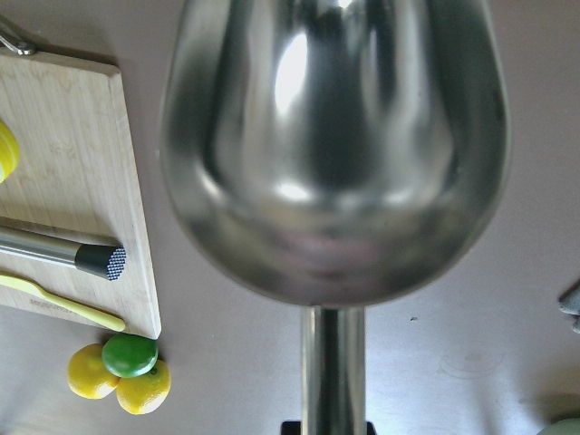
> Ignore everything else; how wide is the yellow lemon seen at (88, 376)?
5.2 centimeters
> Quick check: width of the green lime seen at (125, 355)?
6.5 centimeters
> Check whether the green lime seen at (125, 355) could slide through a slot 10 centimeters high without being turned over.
Yes
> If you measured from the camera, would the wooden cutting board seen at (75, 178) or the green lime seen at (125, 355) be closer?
The wooden cutting board
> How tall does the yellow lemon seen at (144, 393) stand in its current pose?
6.3 centimeters
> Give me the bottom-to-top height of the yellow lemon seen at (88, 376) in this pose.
6.1 centimeters
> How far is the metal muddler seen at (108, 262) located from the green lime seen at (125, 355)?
17.4 centimeters
